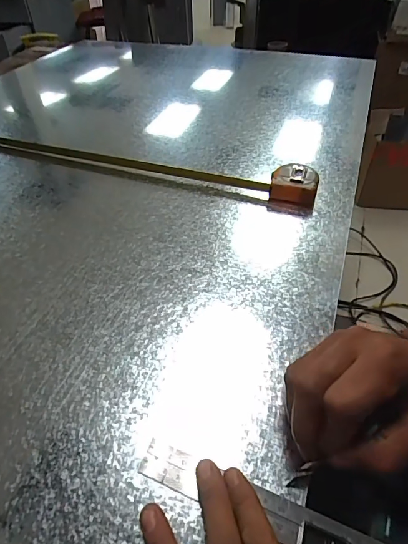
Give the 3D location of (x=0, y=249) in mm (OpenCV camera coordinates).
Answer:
(-244, -27, 419)

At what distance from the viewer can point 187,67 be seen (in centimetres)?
93.6

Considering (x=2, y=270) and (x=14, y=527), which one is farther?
(x=2, y=270)

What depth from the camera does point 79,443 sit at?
276 millimetres

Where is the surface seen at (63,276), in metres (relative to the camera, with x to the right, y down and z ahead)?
(-0.155, 0.005, 0.390)

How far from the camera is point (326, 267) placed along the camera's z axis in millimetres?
401

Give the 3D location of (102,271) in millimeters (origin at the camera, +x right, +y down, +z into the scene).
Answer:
(-113, -1, 395)

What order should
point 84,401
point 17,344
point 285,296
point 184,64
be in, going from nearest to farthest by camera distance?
point 84,401
point 17,344
point 285,296
point 184,64

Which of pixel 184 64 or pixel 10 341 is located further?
pixel 184 64

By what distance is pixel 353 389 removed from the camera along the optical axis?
0.224 meters

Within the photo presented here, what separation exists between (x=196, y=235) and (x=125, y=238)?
0.085m

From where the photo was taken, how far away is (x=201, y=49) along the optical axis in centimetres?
90.1

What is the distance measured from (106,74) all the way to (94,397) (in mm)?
2441

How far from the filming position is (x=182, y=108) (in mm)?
2660

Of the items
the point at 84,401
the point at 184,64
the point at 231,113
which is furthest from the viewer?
the point at 184,64

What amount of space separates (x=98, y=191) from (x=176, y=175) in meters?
0.113

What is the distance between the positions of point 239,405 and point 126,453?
9.4 cm

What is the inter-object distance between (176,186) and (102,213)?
113 mm

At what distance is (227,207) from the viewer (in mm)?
472

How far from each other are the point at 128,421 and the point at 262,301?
16.9cm

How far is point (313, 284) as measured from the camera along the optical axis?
1.265ft

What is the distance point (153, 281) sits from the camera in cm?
38.5

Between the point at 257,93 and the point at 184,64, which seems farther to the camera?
the point at 184,64
